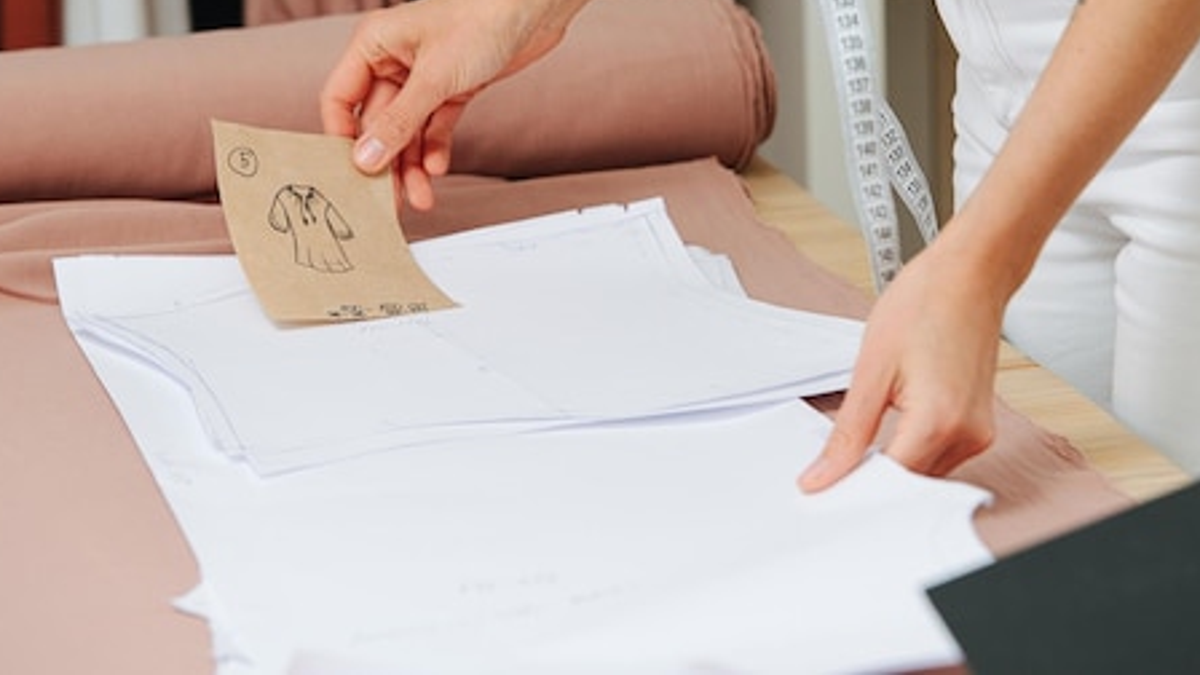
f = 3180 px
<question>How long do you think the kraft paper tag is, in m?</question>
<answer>about 0.16 metres</answer>
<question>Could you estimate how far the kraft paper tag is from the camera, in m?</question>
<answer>about 1.83 metres</answer>
